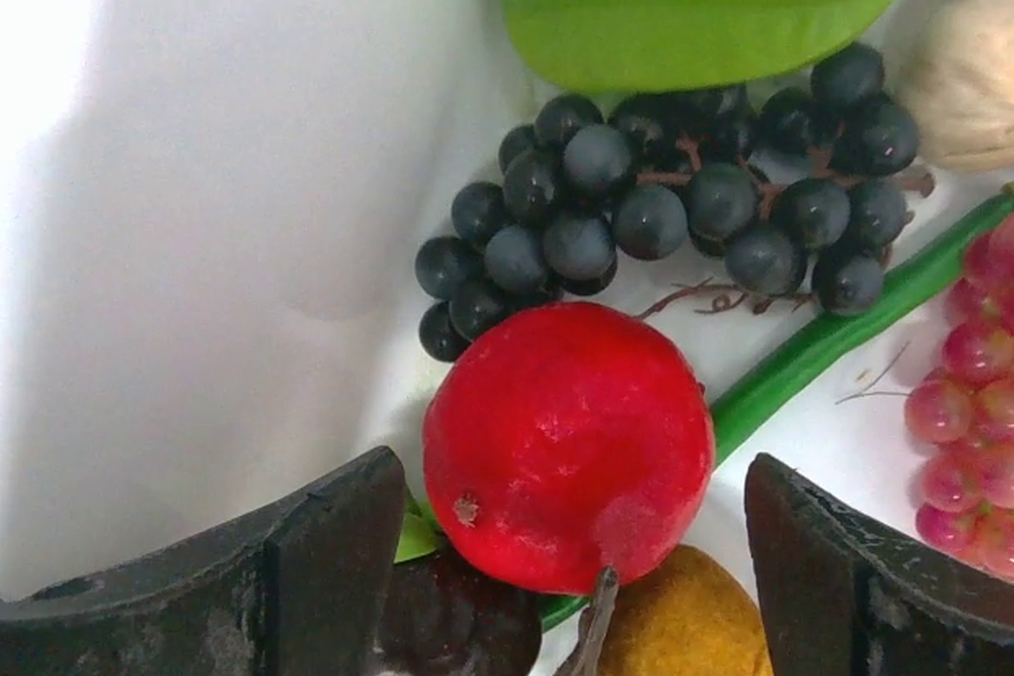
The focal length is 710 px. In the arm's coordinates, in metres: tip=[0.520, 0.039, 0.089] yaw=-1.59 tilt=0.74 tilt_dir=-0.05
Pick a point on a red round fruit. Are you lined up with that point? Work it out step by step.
Red round fruit: at (564, 441)
Going straight down, the gripper lands at: (572, 454)
Offset right in the image ≈ -0.002 m
Offset up in the image ≈ 0.003 m
Image right, in the arm's axes = (cos(yaw), sin(yaw)) = (cos(-1.59), sin(-1.59)) = (-0.019, -1.000)
Image up, in the arm's axes = (-sin(yaw), cos(yaw)) = (1.000, -0.019)
Move = offset right × image right + offset up × image up = -0.002 × (-0.019, -1.000) + 0.003 × (1.000, -0.019) = (0.003, 0.002) m
New position = tip + move = (0.520, 0.039) + (0.003, 0.002) = (0.523, 0.041) m
Length of the move = √(0.003² + 0.002²) = 0.004 m
Lined up (within 0.02 m)? 0.004 < 0.02, so yes
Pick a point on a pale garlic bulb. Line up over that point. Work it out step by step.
Pale garlic bulb: at (1005, 66)
Going straight down, the gripper lands at: (572, 454)
Offset right in the image ≈ 0.104 m
Offset up in the image ≈ 0.090 m
Image right, in the arm's axes = (cos(yaw), sin(yaw)) = (cos(-1.59), sin(-1.59)) = (-0.019, -1.000)
Image up, in the arm's axes = (-sin(yaw), cos(yaw)) = (1.000, -0.019)
Move = offset right × image right + offset up × image up = 0.104 × (-0.019, -1.000) + 0.090 × (1.000, -0.019) = (0.088, -0.106) m
New position = tip + move = (0.520, 0.039) + (0.088, -0.106) = (0.608, -0.067) m
Length of the move = √(0.088² + (-0.106)²) = 0.138 m
Lined up before the move (within 0.02 m)? 0.138 ≥ 0.02, so no
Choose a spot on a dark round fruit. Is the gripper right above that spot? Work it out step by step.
Dark round fruit: at (441, 645)
Going straight down, the gripper lands at: (572, 454)
Offset right in the image ≈ -0.034 m
Offset up in the image ≈ -0.055 m
Image right, in the arm's axes = (cos(yaw), sin(yaw)) = (cos(-1.59), sin(-1.59)) = (-0.019, -1.000)
Image up, in the arm's axes = (-sin(yaw), cos(yaw)) = (1.000, -0.019)
Move = offset right × image right + offset up × image up = -0.034 × (-0.019, -1.000) + (-0.055) × (1.000, -0.019) = (-0.054, 0.035) m
New position = tip + move = (0.520, 0.039) + (-0.054, 0.035) = (0.466, 0.074) m
Length of the move = √((-0.054)² + 0.035²) = 0.064 m
Lined up (within 0.02 m)? 0.064 ≥ 0.02, so no
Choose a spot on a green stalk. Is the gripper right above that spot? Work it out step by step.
Green stalk: at (825, 343)
Going straight down, the gripper lands at: (572, 454)
Offset right in the image ≈ 0.074 m
Offset up in the image ≈ 0.019 m
Image right, in the arm's axes = (cos(yaw), sin(yaw)) = (cos(-1.59), sin(-1.59)) = (-0.019, -1.000)
Image up, in the arm's axes = (-sin(yaw), cos(yaw)) = (1.000, -0.019)
Move = offset right × image right + offset up × image up = 0.074 × (-0.019, -1.000) + 0.019 × (1.000, -0.019) = (0.018, -0.074) m
New position = tip + move = (0.520, 0.039) + (0.018, -0.074) = (0.538, -0.035) m
Length of the move = √(0.018² + (-0.074)²) = 0.076 m
Lined up (within 0.02 m)? 0.076 ≥ 0.02, so no
